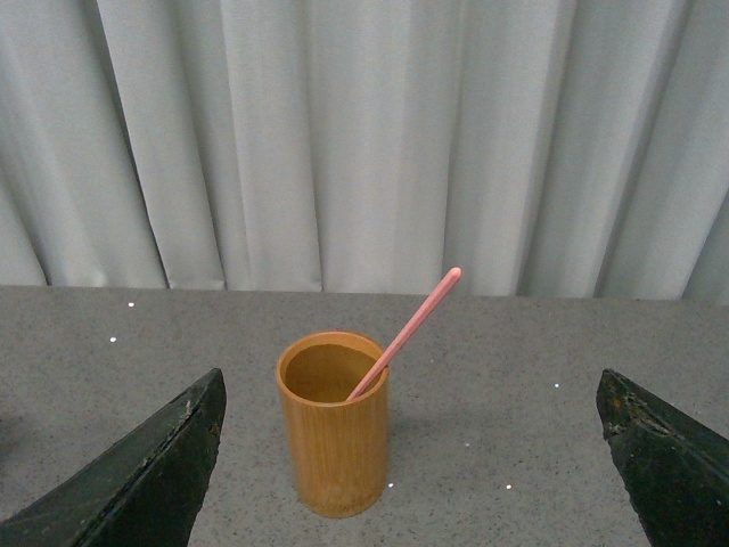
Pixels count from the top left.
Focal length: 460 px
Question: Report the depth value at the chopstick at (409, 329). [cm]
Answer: 30.0 centimetres

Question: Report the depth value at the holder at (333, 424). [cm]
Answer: 30.1 centimetres

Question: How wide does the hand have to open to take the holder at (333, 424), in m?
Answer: 0.074 metres

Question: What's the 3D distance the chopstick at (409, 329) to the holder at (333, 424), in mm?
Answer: 81 millimetres

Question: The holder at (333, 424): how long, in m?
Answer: 0.145 metres

